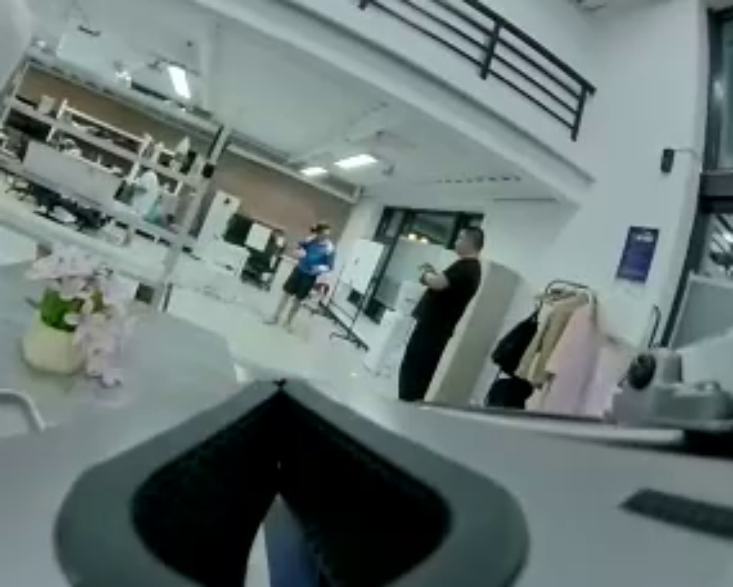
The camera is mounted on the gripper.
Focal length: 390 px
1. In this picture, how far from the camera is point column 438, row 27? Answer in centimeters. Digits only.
298.8
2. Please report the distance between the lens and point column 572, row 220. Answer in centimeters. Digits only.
382.1
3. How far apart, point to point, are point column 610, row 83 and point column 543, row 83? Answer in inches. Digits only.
31.3
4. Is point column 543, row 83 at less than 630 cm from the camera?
yes
